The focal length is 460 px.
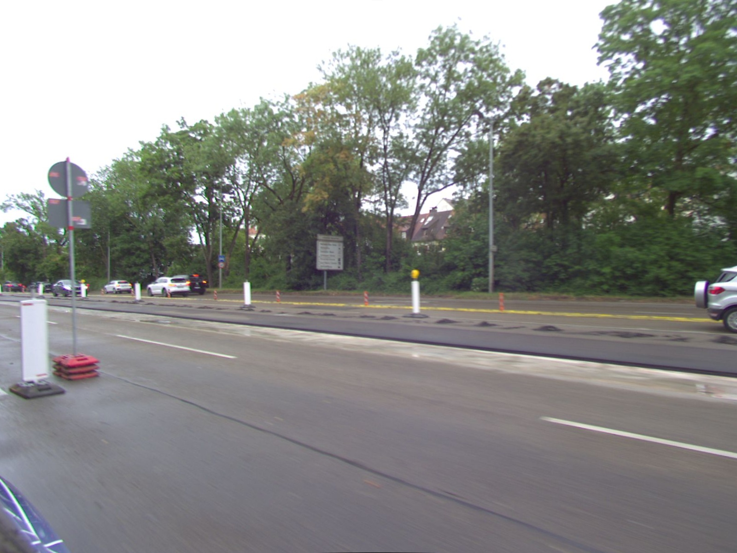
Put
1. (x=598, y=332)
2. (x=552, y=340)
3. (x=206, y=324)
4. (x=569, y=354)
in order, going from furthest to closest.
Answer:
(x=206, y=324), (x=598, y=332), (x=552, y=340), (x=569, y=354)

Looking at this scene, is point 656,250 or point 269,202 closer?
point 656,250

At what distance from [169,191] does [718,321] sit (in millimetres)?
44312

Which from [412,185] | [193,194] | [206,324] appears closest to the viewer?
[206,324]

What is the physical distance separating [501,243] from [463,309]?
10.3 m

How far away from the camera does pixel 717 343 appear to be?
9216 mm

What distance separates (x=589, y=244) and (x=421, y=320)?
482 inches

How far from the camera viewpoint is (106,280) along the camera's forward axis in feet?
222

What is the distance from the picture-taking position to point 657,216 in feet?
87.0

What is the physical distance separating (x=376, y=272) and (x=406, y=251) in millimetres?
2796

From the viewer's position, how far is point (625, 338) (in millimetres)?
10259

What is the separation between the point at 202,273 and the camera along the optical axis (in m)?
48.5

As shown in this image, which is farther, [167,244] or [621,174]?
[167,244]

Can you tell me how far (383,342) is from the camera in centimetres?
1135

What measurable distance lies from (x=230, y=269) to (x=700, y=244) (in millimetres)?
41777

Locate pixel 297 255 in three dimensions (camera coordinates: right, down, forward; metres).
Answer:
(-5.62, -1.56, 36.57)

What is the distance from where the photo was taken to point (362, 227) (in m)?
34.2

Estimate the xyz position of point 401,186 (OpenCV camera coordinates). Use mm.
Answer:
(2509, -6620, 34830)

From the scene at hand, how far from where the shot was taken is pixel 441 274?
29831mm

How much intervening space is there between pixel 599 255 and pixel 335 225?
970 inches

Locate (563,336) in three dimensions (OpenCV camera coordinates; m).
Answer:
(4.65, 1.38, 10.86)

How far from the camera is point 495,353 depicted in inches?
364

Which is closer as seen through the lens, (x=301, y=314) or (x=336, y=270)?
(x=301, y=314)
